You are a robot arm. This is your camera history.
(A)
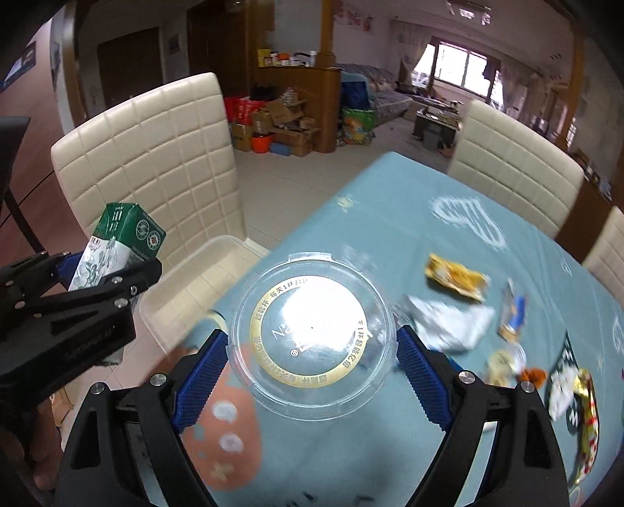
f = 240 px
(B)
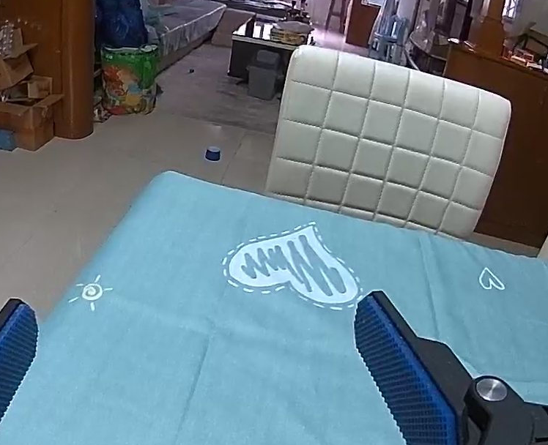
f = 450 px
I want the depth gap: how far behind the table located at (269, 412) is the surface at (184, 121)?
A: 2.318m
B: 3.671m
A: 2.318m
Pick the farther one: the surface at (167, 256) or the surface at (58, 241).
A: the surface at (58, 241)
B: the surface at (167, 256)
A: the surface at (58, 241)
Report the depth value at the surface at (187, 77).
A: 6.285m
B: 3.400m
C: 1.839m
B: 3.400m
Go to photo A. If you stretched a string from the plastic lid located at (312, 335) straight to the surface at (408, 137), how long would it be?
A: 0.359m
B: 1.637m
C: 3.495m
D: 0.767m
C: 3.495m
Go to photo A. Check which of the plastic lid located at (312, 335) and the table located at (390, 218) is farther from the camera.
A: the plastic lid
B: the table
B: the table
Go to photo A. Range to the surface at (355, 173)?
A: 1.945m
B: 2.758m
A: 1.945m
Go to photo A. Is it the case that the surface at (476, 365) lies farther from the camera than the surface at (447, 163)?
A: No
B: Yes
A: No
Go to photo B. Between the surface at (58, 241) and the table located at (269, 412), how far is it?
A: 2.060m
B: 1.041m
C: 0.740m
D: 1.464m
D: 1.464m
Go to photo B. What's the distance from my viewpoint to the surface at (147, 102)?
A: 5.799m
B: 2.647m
B: 2.647m
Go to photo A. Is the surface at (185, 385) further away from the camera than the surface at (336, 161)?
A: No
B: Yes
A: No
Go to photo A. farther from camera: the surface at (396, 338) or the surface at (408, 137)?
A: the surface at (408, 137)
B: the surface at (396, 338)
A: the surface at (408, 137)
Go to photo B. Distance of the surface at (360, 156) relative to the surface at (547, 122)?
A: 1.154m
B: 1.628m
B: 1.628m
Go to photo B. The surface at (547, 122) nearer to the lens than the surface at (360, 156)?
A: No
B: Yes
A: No
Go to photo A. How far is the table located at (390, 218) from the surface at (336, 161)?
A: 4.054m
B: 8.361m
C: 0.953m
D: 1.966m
D: 1.966m
